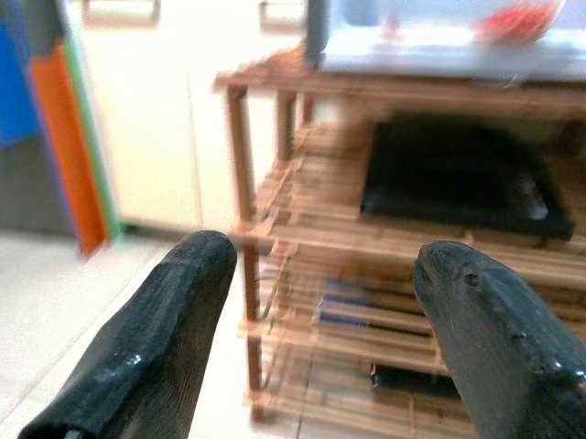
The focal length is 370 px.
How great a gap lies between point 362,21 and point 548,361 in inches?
15.29

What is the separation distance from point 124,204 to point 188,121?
338 mm

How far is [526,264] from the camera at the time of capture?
1.505 ft

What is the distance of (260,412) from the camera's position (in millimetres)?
741

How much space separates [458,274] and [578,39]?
1.321 feet

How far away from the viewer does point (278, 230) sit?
0.51 metres

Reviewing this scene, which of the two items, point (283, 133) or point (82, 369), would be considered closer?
point (82, 369)

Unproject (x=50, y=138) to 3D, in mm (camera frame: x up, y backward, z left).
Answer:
(196, -936, 616)

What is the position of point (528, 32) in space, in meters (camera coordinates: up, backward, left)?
(0.178, -0.354, -0.230)

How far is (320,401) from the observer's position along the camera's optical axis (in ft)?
2.46

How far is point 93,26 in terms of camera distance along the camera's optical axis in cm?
83.2

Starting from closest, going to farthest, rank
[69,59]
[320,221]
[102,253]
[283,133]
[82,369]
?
1. [82,369]
2. [320,221]
3. [283,133]
4. [69,59]
5. [102,253]

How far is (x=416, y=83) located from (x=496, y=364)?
0.37 metres

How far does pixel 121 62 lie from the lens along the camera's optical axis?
0.86m

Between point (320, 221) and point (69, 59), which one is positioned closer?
point (320, 221)

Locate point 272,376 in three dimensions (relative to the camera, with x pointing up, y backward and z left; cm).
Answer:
(-34.0, -77.2, 4.1)

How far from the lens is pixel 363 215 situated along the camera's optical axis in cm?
48.3

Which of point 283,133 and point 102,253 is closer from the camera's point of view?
point 283,133

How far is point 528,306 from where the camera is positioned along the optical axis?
6.5 cm

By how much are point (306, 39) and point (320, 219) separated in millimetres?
231

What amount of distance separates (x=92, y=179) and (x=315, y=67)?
2.857 ft

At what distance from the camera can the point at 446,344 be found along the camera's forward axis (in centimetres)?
8.9

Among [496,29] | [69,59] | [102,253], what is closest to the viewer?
[496,29]
